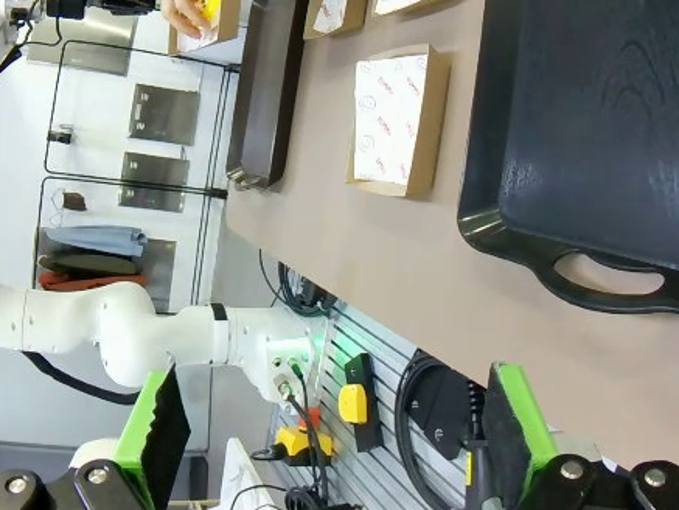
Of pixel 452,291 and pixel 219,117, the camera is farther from pixel 219,117.
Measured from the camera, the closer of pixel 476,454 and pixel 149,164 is pixel 476,454.
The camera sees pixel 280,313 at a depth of 106 cm.
